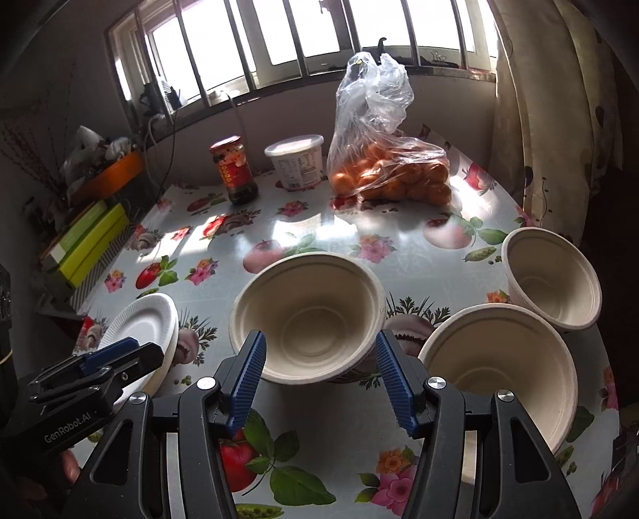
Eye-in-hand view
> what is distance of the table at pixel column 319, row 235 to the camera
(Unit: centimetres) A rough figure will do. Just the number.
34
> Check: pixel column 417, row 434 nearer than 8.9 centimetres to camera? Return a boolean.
True
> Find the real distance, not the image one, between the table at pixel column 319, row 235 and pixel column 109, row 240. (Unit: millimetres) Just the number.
587
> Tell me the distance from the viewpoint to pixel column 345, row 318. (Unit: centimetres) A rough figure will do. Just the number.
23
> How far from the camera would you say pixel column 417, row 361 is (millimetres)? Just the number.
90
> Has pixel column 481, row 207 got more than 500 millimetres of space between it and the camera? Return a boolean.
False
